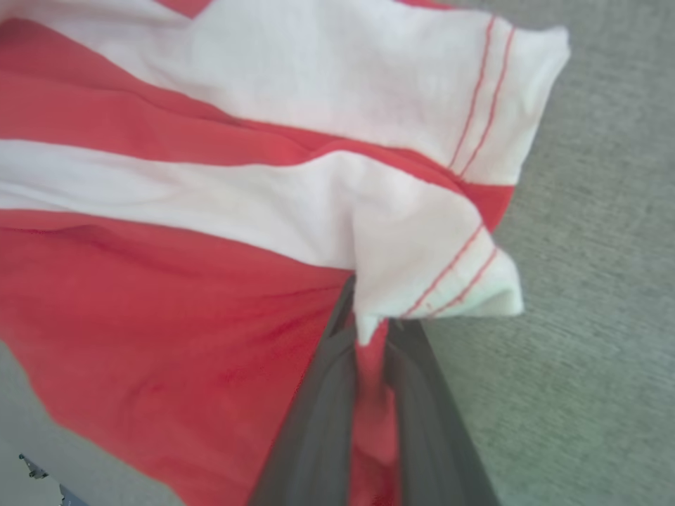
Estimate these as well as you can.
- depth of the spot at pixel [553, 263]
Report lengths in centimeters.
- About 8.4 cm from the camera.
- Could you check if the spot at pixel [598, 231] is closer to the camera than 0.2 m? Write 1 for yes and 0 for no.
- 1
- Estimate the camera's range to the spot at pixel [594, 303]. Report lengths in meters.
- 0.082 m from the camera.
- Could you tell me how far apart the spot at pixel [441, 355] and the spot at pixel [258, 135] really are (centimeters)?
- Estimated: 8.1 cm.
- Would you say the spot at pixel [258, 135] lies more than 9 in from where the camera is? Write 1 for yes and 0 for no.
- 0
